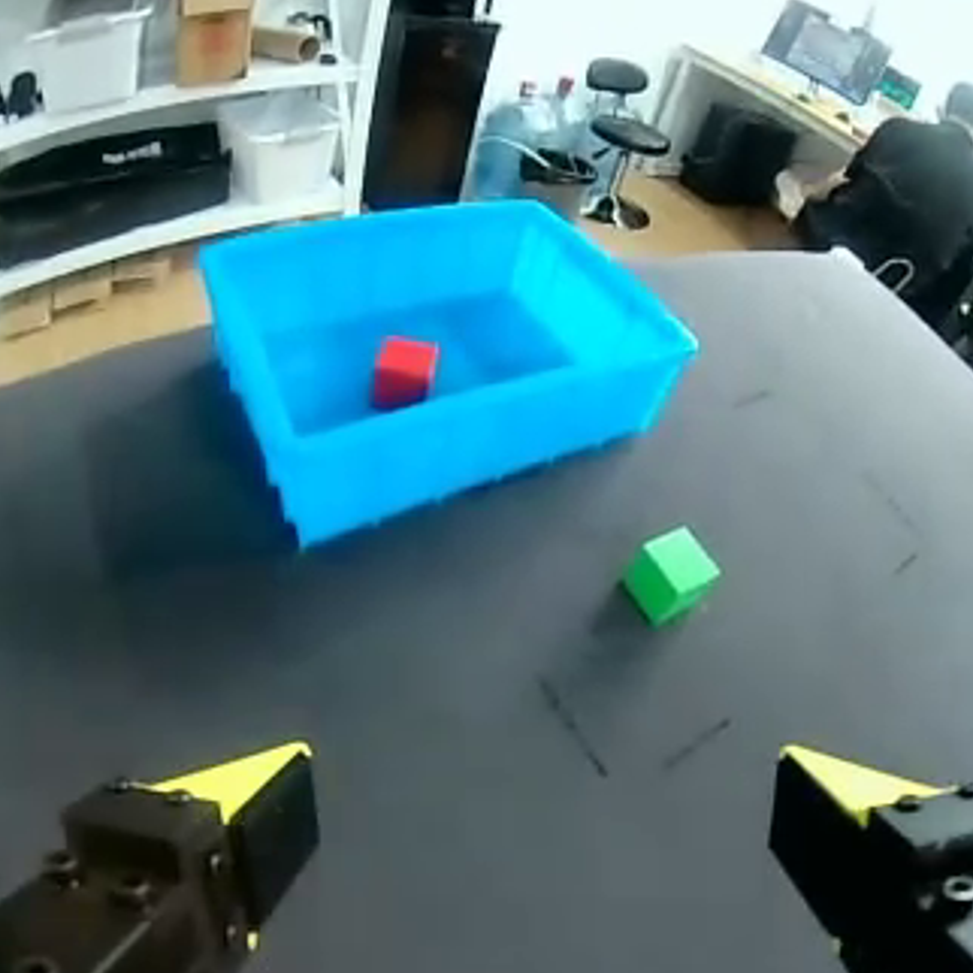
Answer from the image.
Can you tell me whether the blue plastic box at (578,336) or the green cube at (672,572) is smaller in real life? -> the green cube
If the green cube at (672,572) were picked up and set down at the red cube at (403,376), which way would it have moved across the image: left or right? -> left
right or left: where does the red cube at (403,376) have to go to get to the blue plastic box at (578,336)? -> right
